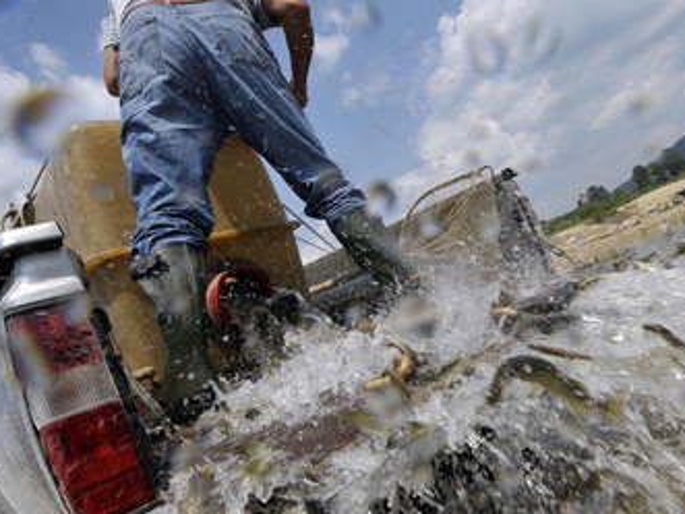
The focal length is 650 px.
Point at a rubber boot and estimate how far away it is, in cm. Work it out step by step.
Location: (179, 326)
Edges: (168, 245), (191, 421)
Span in pixels = sqrt((191 - 168)**2 + (421 - 245)**2) = 177 px
Real span ~ 41.1 cm
Depth = focal length * real span / span in pixels = 650 * 41.1 / 177 = 150.9 cm
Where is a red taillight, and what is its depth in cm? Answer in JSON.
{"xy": [79, 415], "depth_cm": 106.8}
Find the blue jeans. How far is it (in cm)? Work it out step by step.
Location: (199, 115)
Edges: (137, 9), (315, 218)
Span in pixels = sqrt((315 - 137)**2 + (218 - 9)**2) = 275 px
Real span ~ 72.0 cm
Depth = focal length * real span / span in pixels = 650 * 72.0 / 275 = 170.2 cm
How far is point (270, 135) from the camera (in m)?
1.801
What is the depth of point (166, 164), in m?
1.636
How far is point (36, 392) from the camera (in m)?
1.054
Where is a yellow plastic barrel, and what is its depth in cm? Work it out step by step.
Location: (114, 220)
Edges: (32, 210), (296, 249)
Span in pixels = sqrt((296 - 32)**2 + (249 - 210)**2) = 267 px
Real span ~ 80.2 cm
Depth = focal length * real span / span in pixels = 650 * 80.2 / 267 = 195.2 cm
